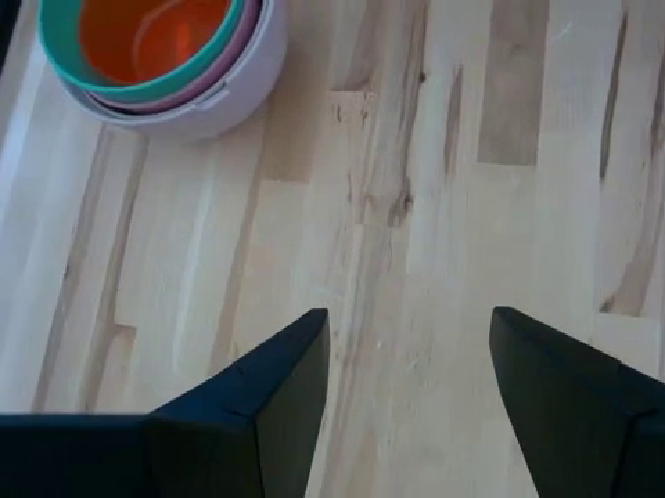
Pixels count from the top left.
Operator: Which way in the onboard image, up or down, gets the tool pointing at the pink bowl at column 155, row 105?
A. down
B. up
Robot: B
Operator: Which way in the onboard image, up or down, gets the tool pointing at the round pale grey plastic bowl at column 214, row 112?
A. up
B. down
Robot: A
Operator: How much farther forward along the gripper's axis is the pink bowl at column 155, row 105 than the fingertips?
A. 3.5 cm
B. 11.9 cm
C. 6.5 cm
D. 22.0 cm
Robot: D
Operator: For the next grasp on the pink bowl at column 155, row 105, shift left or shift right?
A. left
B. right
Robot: A
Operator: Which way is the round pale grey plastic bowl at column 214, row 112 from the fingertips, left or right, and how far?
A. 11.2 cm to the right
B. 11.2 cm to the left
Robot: B
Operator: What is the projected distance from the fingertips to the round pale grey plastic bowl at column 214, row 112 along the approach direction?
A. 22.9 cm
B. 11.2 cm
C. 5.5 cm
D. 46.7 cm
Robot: A
